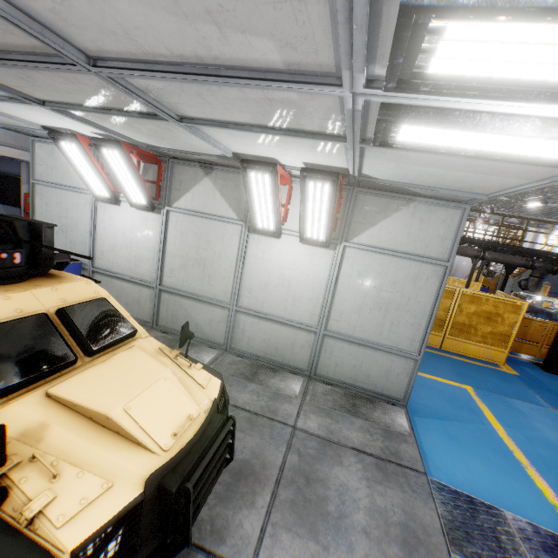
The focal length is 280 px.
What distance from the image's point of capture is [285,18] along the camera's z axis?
50.2 inches

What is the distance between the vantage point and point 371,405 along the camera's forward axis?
5.42 metres

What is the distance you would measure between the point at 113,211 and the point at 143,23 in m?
6.15

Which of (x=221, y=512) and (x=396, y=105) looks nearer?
(x=396, y=105)

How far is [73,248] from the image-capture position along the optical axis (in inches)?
284

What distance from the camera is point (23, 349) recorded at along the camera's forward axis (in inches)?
87.2

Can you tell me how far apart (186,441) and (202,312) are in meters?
4.38

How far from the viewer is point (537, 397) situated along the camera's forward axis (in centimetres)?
757

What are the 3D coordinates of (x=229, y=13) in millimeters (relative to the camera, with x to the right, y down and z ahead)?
(-231, -1246, 1310)

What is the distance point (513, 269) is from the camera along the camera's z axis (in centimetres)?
1355

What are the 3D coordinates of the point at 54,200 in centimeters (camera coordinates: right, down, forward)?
(-575, -200, 714)

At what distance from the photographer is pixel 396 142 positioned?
2.33 metres

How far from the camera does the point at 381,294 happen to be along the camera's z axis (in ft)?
17.9

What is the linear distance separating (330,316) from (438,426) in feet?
9.83

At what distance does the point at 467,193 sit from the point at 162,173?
5895mm

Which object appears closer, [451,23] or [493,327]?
[451,23]

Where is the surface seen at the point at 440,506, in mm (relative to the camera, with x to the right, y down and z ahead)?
(2086, 2929, 3598)

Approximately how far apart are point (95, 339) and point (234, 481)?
7.68 feet

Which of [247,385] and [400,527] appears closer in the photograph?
[400,527]

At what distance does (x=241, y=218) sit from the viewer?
19.5 ft

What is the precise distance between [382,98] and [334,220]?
145 inches

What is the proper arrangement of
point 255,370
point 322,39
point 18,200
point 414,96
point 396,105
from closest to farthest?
point 322,39 < point 414,96 < point 396,105 < point 255,370 < point 18,200

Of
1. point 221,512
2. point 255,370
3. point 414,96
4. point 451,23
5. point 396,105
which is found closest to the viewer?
point 451,23
